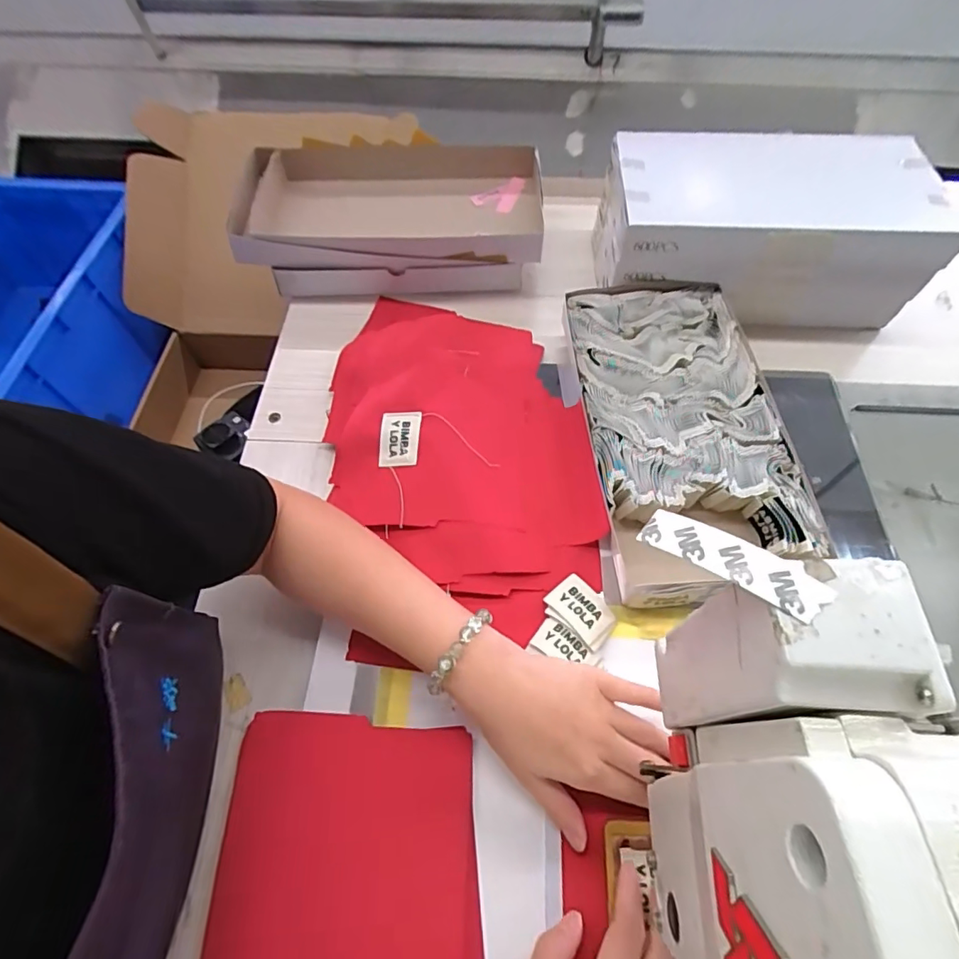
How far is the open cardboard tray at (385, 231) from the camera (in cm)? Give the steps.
Edges: (228, 225), (543, 215)
True size ≈ 36.7 cm
Size in pixels = √((543 - 228)² + (225 - 215)²) = 315 px
Focal length ≈ 520 px
Depth = focal length · true size / size in pixels = 520 · 36.7 / 315 = 60.6 cm
